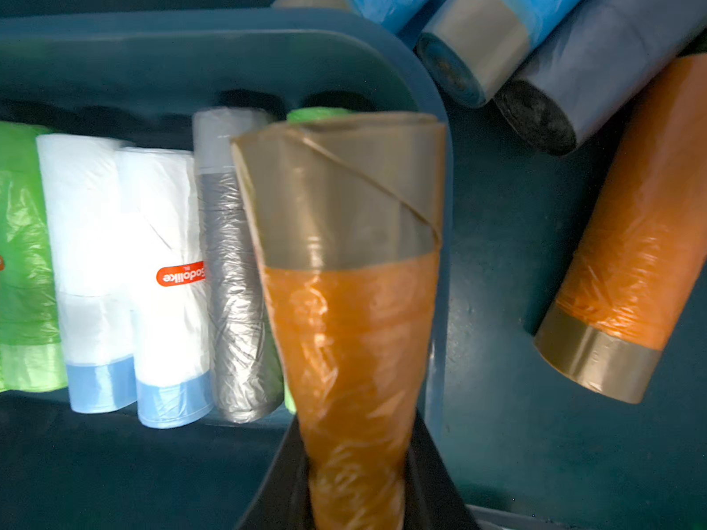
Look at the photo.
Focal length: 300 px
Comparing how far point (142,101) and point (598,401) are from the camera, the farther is point (598,401).
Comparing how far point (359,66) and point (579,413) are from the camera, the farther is point (579,413).
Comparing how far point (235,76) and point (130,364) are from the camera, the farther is point (130,364).
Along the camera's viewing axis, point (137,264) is 15 centimetres out.
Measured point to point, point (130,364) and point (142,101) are 15 centimetres apart.
